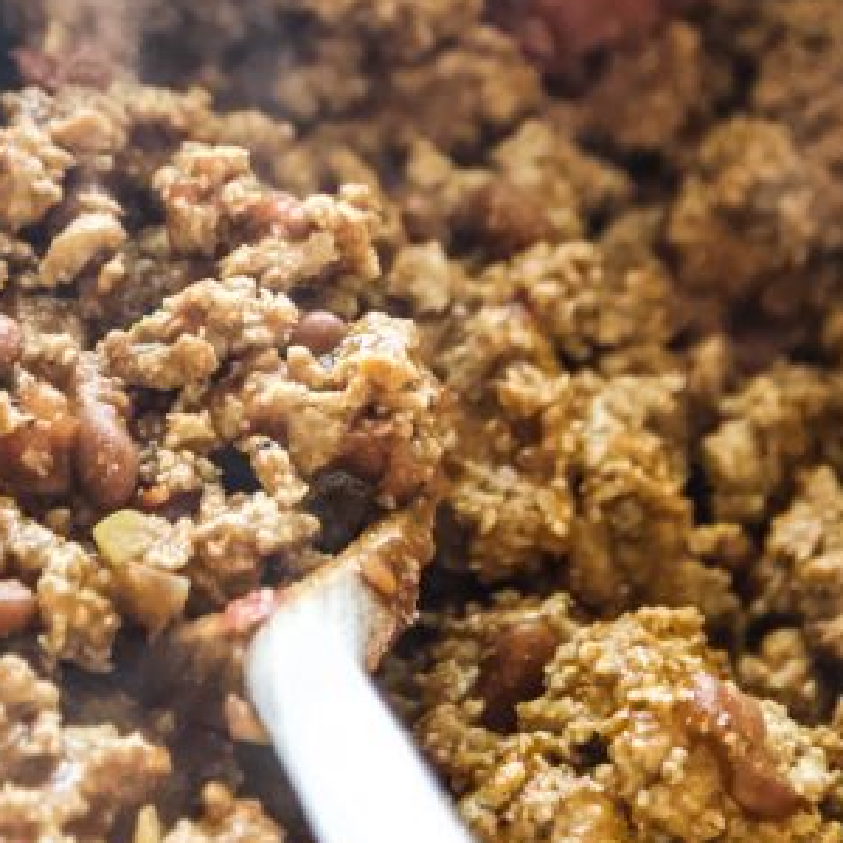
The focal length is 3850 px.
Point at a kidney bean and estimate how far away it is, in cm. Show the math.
Pixel: (740, 746)
Edges: (698, 672), (779, 816)
Span in pixels = √((779 − 698)² + (816 − 672)²) = 165 px
Actual span ≈ 2.2 cm
Distance from the camera = focal length × actual span ÷ span in pixels = 3850 × 2.2 ÷ 165 = 51.3 cm
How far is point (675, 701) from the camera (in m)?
0.522
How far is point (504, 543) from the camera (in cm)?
55.6
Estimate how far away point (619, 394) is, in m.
0.583
